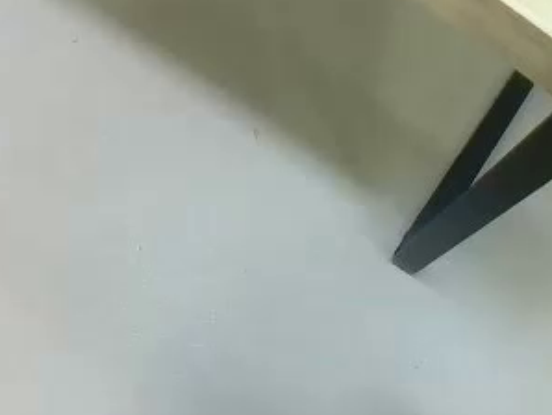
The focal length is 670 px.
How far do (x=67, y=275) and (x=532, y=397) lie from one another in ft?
0.630

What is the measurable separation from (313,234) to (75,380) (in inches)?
4.30

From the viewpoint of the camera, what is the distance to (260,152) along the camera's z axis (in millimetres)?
269

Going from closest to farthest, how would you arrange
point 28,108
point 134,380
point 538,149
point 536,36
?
1. point 536,36
2. point 538,149
3. point 134,380
4. point 28,108

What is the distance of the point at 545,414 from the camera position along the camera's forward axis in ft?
0.804

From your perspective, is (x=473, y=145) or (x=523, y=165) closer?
(x=523, y=165)

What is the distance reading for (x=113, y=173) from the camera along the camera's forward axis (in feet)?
0.868

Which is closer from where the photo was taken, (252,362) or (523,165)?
(523,165)

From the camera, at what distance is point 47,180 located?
10.35 inches

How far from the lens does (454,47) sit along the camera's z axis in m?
0.285

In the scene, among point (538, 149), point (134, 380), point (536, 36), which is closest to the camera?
point (536, 36)

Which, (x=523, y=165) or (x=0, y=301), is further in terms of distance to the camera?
(x=0, y=301)

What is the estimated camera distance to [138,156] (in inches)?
10.50

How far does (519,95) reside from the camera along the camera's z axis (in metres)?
0.280

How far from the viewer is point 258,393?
244 mm

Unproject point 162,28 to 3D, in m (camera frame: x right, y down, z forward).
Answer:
(-0.050, -0.078, 0.282)

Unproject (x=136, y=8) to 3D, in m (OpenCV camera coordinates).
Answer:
(-0.063, -0.089, 0.285)

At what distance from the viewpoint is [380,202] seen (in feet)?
0.870

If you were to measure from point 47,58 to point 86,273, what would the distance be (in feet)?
0.319

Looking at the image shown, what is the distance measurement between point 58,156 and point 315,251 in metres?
0.112

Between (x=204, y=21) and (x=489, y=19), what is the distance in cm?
18.8

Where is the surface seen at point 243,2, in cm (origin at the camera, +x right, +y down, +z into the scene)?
(-1.5, -9.1, 28.7)
